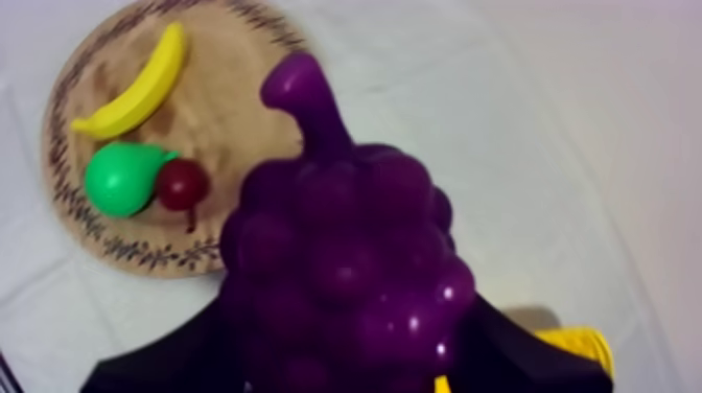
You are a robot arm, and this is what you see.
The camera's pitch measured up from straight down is 14°.
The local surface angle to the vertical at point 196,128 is 88°.
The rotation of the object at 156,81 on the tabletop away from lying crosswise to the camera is 46°.
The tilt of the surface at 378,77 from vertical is 90°.
